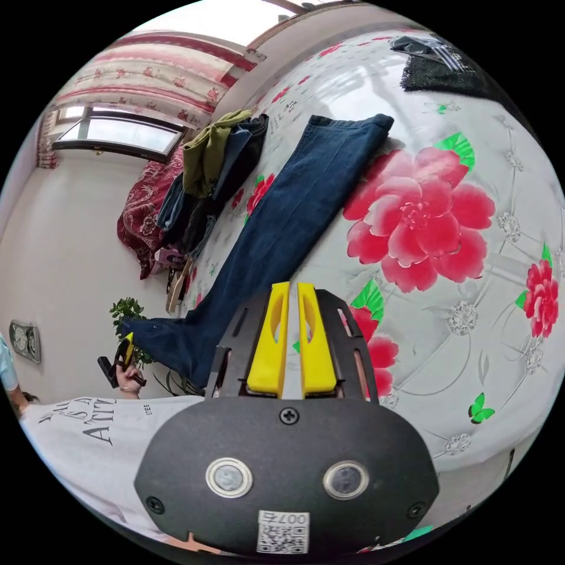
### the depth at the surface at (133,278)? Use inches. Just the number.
39.9

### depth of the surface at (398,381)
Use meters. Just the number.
0.135

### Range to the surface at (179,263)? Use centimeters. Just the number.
106.7

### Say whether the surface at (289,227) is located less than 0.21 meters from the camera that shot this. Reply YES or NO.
NO.

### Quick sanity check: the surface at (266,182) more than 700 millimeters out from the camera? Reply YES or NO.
NO.

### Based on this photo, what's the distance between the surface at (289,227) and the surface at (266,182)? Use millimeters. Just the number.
215

